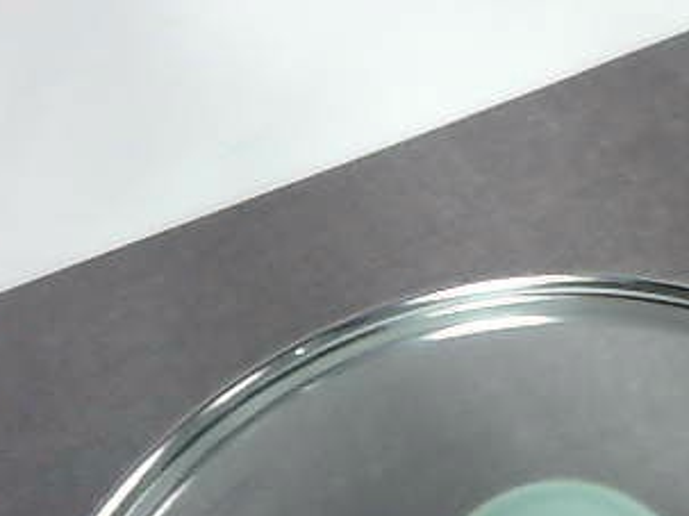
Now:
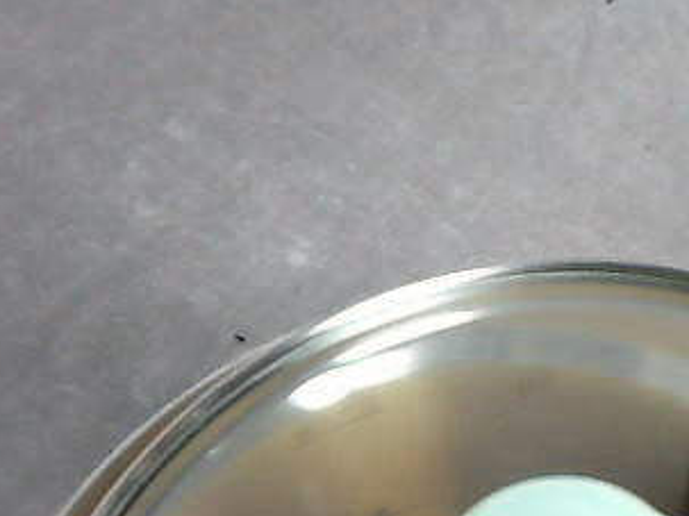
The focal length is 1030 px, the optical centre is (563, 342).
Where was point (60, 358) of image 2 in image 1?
out of view
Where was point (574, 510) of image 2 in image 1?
moved
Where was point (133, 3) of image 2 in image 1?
out of view
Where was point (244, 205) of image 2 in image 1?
out of view
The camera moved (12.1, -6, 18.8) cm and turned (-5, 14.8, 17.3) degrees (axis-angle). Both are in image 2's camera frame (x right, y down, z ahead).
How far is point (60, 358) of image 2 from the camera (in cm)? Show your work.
In image 1: out of view, so can't triangulate
Estimated depth ≈ 34.8 cm
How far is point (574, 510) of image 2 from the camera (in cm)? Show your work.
In image 1: it moved, so can't triangulate
Estimated depth ≈ 11.1 cm
